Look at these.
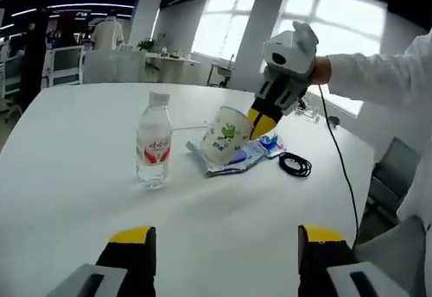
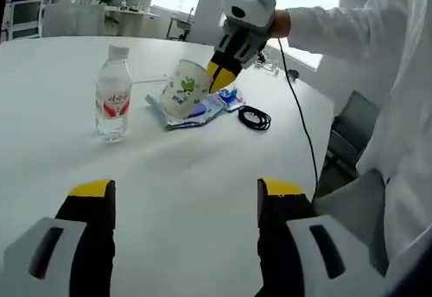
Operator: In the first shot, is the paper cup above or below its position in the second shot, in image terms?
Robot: below
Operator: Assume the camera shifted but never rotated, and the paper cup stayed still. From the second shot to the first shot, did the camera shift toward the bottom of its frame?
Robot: no
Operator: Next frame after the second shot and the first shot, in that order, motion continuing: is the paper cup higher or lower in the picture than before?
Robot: lower
